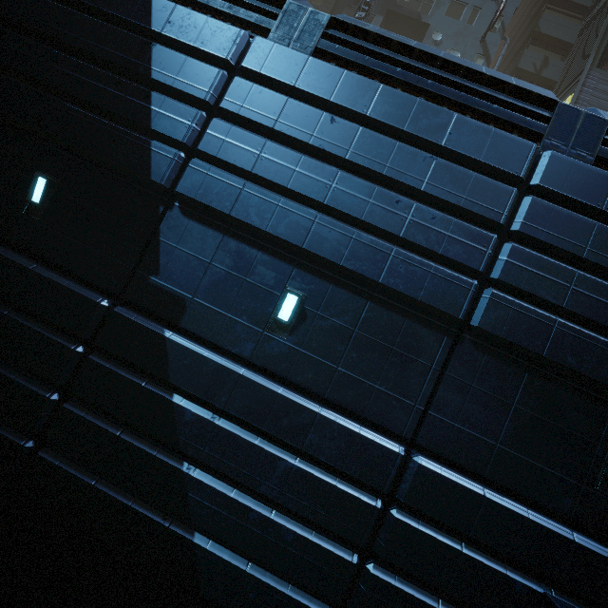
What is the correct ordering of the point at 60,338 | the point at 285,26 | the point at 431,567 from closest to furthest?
1. the point at 431,567
2. the point at 60,338
3. the point at 285,26

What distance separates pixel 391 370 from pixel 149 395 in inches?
171

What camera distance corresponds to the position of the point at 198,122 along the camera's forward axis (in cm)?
591

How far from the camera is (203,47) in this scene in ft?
19.8

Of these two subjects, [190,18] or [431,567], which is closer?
[431,567]

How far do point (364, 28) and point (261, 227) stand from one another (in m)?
4.90

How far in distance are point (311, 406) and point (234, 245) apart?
3.28m

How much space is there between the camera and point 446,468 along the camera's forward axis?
5.12 m

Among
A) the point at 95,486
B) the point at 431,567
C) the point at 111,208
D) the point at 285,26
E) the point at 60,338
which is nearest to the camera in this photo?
the point at 431,567

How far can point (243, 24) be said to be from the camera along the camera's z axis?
22.0 ft

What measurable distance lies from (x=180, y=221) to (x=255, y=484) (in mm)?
4982

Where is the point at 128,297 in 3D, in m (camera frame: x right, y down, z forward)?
(-3.35, -0.12, 5.81)

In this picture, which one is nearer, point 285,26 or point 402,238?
point 402,238

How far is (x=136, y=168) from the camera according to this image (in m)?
5.84

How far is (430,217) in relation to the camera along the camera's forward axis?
548 centimetres

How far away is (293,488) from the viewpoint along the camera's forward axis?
201 inches

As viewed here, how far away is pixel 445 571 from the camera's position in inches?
192

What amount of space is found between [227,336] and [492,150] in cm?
594

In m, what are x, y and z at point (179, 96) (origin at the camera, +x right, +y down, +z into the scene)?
(-2.49, -4.14, 6.06)

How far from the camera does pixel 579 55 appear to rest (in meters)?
18.9

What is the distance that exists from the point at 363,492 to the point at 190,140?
23.5 ft

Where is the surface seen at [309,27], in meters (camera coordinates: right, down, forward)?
(0.11, -5.88, 6.46)

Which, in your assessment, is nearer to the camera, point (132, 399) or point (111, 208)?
point (132, 399)
